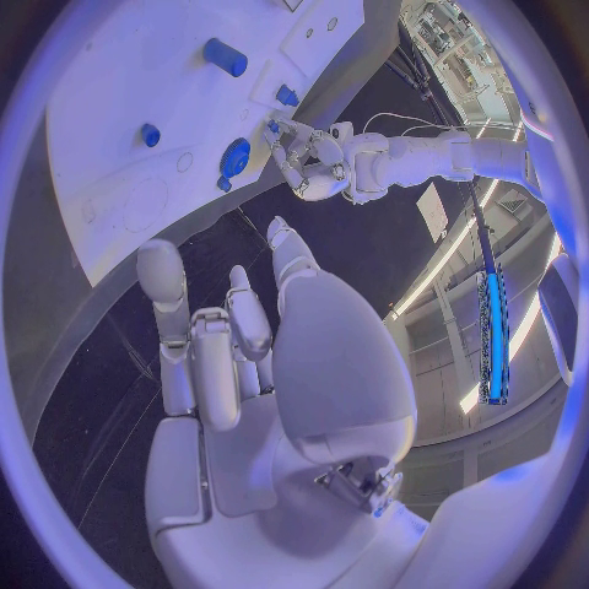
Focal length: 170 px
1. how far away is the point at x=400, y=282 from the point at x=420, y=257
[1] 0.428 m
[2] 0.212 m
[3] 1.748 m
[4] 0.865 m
[2]
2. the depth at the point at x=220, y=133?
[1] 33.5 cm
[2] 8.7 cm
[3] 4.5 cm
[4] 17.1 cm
[4]
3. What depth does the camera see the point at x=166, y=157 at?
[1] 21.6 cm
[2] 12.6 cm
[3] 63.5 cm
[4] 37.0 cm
[2]
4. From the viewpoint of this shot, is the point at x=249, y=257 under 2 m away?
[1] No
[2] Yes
[2]
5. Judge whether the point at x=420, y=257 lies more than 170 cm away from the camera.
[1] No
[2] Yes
[1]
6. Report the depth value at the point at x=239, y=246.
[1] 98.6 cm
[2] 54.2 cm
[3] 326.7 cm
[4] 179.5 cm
[1]
